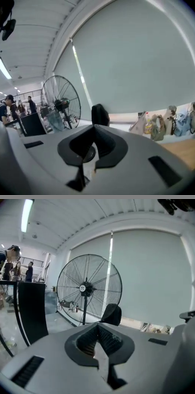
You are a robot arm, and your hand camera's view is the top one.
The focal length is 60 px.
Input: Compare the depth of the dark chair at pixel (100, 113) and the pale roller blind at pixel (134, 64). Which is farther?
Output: the dark chair
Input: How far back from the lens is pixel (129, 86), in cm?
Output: approximately 67 cm
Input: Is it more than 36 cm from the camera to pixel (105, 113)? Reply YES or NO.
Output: YES
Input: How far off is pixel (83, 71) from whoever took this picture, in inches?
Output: approximately 41 in
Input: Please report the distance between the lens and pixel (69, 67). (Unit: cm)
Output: approximately 127 cm
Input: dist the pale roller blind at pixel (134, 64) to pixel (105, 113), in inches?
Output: approximately 30 in
